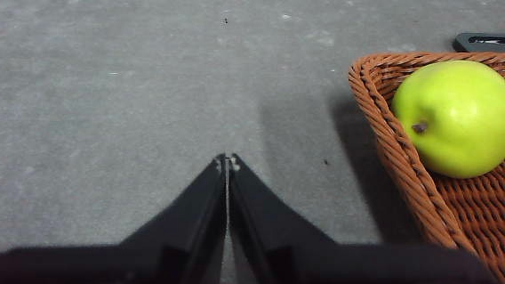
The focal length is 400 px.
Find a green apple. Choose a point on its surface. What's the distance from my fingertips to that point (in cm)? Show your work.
Where the fingertips would meet: at (226, 167), depth ≈ 13.3 cm
Green apple: at (451, 117), depth ≈ 22.9 cm
Forward = object depth − fingertip depth = 22.9 − 13.3 = 9.6 cm
Right of the fingertips ≈ 12.7 cm
Down from the fingertips ≈ -0.9 cm
Total distance = √(forward² + right² + down²) = √(9.6² + 12.7² + (-0.9)²) = 15.9 cm
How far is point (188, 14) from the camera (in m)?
0.522
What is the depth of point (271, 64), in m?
0.417
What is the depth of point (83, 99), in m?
0.364
